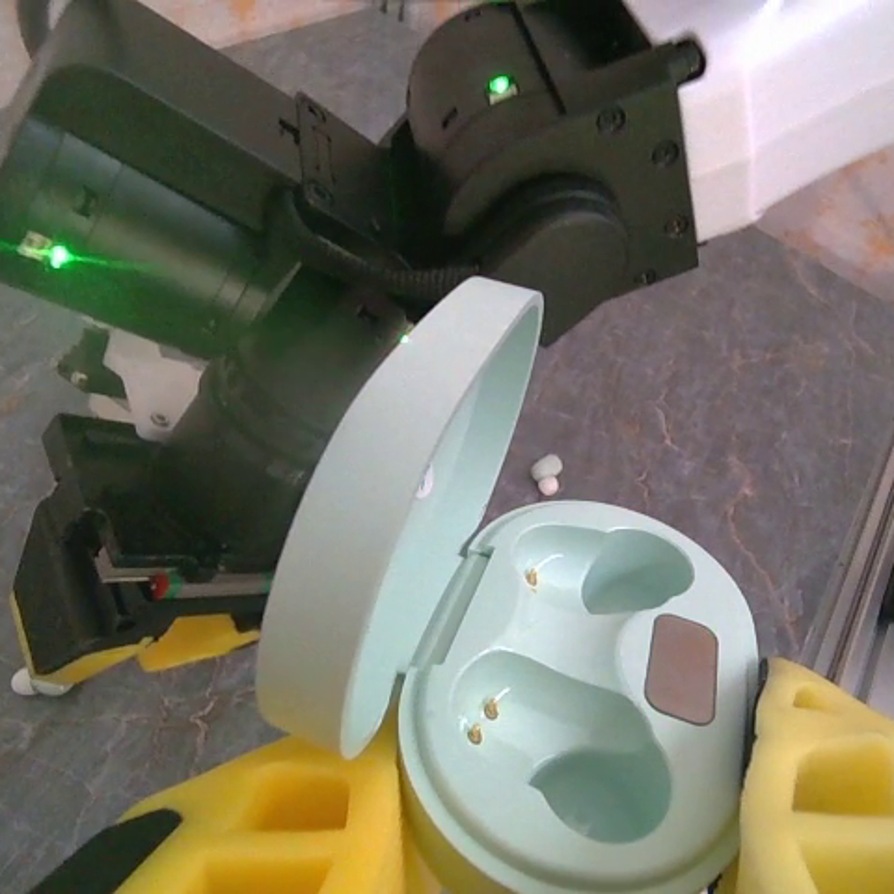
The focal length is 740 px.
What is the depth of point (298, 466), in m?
0.221
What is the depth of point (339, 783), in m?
0.067
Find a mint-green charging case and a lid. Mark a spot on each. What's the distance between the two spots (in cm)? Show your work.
Mint-green charging case: at (565, 652), depth ≈ 8.6 cm
Lid: at (405, 479), depth ≈ 5.8 cm
Gap across the image ≈ 2.5 cm
Depth gap = 8.6 - 5.8 = 2.8 cm
Distance = √(gap across the image² + depth gap²) = √(2.5² + 2.8²) = 3.8 cm
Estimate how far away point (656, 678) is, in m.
0.083
